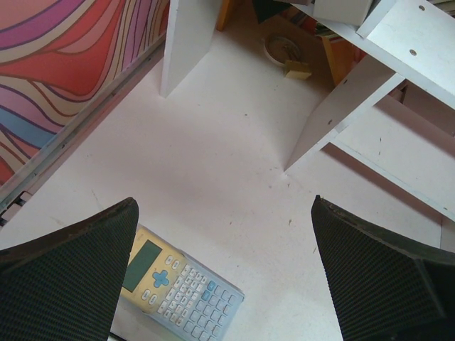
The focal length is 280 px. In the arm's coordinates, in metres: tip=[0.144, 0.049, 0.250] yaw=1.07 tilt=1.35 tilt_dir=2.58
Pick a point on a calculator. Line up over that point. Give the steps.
Calculator: at (171, 287)
Spot straight below the gripper: (172, 264)
Offset right in the picture ≈ 0.002 m
Offset up in the picture ≈ -0.026 m
Picture right, in the arm's axes = (cos(yaw), sin(yaw)) = (cos(1.07), sin(1.07)) = (0.480, 0.877)
Picture up, in the arm's axes = (-sin(yaw), cos(yaw)) = (-0.877, 0.480)
Move = offset right × picture right + offset up × picture up = 0.002 × (0.480, 0.877) + (-0.026) × (-0.877, 0.480) = (0.024, -0.011) m
Goal = tip + move = (0.144, 0.049) + (0.024, -0.011) = (0.168, 0.038) m
Length of the move = √(0.024² + (-0.011)²) = 0.026 m
Lined up before moving (within 0.02 m)? 0.026 ≥ 0.02, so no
